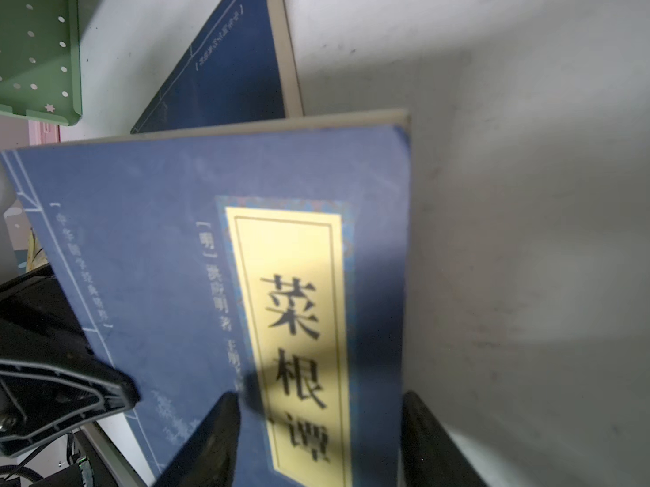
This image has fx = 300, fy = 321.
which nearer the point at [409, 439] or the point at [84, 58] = point at [409, 439]
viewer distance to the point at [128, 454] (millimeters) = 327
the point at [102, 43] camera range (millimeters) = 320
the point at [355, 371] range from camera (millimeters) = 74
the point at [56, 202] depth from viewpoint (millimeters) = 100
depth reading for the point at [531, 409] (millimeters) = 86
